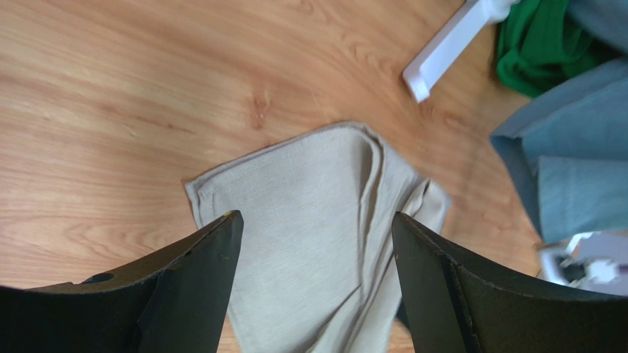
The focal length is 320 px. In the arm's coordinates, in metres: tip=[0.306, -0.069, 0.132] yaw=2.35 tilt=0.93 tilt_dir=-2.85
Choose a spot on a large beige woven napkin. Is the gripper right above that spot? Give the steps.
Large beige woven napkin: pixel (319, 189)
Where the gripper would land: (233, 190)
Error right in the image ≈ 0.082 m
Error up in the image ≈ -0.004 m
Image right, in the arm's axes = (cos(yaw), sin(yaw)) = (cos(2.35), sin(2.35)) = (-0.703, 0.711)
Image up, in the arm's axes = (-sin(yaw), cos(yaw)) = (-0.711, -0.703)
Move = error right × image right + error up × image up = 0.082 × (-0.703, 0.711) + (-0.004) × (-0.711, -0.703) = (-0.055, 0.061) m
New position = tip + move = (0.306, -0.069) + (-0.055, 0.061) = (0.251, -0.008) m
Distance to move = √((-0.055)² + 0.061²) = 0.082 m
Lined up (within 0.02 m)? 0.082 ≥ 0.02, so no
